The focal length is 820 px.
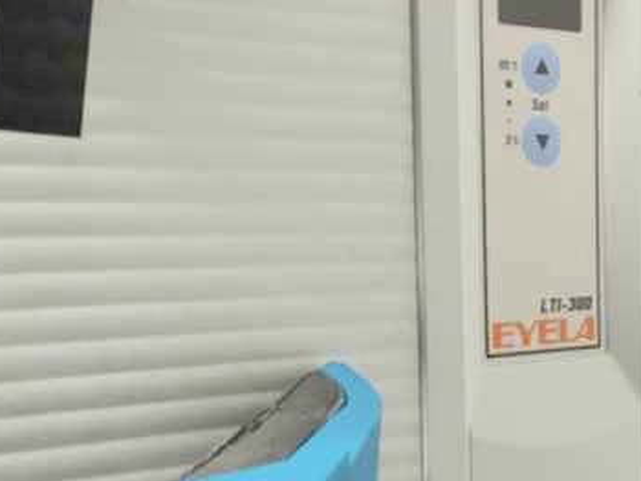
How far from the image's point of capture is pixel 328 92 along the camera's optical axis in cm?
14.6

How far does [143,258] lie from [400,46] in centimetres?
6.1

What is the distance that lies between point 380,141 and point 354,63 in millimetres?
14

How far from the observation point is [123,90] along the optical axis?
13.0cm

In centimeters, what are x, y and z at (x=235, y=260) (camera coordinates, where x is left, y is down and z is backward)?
(1.4, 0.3, -13.6)

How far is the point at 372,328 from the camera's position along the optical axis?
148mm

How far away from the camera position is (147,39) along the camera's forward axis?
0.13 meters

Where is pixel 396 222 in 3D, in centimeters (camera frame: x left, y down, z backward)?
(-1.4, -0.3, -15.2)

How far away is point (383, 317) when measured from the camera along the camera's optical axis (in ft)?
0.49

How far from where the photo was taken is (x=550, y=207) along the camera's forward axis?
6.74 inches

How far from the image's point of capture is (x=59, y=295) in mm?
122

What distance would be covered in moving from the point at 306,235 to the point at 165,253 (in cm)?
2.5

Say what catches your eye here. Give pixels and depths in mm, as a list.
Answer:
- shut incubator door (196,231): 134 mm

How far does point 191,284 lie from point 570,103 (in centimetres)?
9.1

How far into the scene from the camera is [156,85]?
13.3 centimetres
